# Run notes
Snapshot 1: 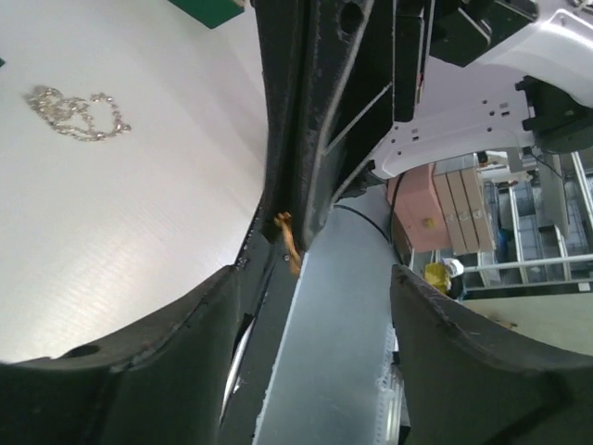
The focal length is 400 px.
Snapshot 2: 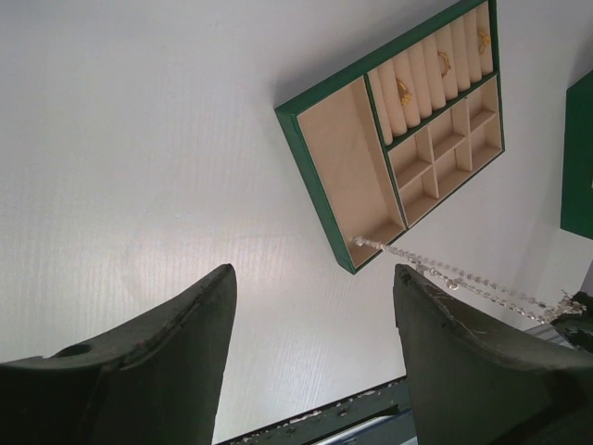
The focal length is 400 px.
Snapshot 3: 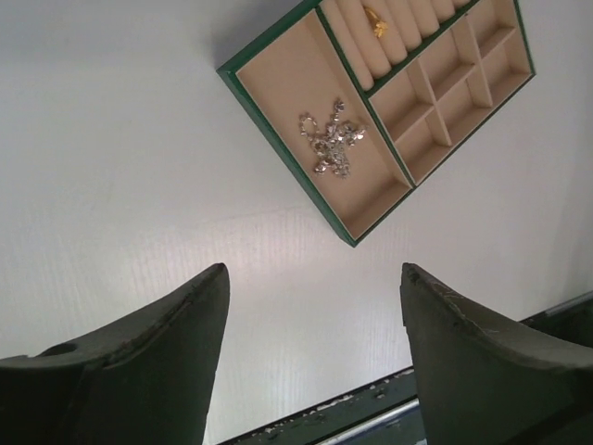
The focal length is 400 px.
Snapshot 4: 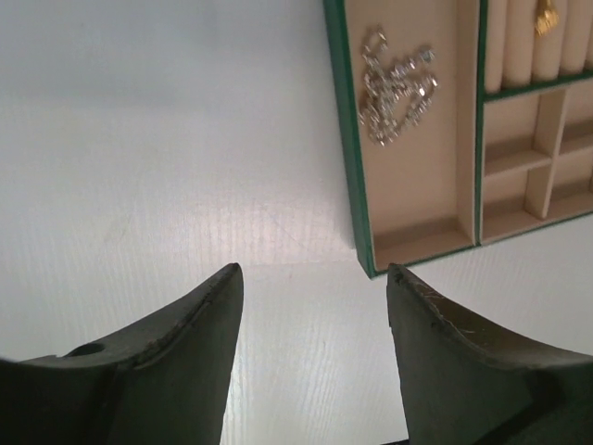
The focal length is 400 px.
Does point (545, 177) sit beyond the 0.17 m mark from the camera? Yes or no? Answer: Yes
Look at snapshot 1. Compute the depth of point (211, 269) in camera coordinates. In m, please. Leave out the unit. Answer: 0.462
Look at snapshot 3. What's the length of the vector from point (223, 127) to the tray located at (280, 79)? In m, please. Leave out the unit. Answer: 0.048
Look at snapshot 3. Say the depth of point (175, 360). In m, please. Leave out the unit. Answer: 0.095
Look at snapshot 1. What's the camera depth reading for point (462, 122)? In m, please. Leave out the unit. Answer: 0.452
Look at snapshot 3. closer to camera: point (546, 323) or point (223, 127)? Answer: point (223, 127)
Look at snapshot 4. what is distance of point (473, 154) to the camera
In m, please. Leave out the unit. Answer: 0.210
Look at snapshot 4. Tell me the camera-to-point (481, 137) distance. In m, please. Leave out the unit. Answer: 0.205
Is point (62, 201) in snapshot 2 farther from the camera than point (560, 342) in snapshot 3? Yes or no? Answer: Yes
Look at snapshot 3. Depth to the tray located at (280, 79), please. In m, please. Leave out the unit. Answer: 0.257
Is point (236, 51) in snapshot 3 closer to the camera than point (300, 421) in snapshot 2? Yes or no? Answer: Yes
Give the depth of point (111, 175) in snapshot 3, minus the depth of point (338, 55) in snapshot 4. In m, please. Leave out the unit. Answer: 0.056
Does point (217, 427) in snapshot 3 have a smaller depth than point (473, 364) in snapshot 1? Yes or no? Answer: No
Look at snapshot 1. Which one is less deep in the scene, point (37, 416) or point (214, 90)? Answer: point (37, 416)
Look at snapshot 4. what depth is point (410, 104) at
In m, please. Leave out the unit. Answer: 0.205
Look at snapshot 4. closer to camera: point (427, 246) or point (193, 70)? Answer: point (193, 70)
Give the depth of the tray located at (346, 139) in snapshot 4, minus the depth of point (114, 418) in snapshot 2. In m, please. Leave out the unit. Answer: 0.142
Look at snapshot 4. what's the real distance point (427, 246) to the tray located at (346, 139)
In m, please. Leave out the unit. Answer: 0.089
